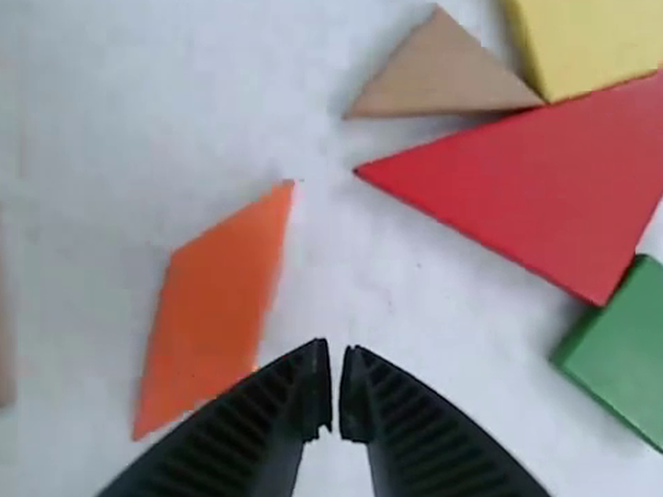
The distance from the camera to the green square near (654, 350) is 15 cm.
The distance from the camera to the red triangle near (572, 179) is 14 cm.
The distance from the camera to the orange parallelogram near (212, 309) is 15 cm.
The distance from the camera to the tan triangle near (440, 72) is 14 cm.
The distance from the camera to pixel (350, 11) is 15 cm.
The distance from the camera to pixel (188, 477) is 9 cm.
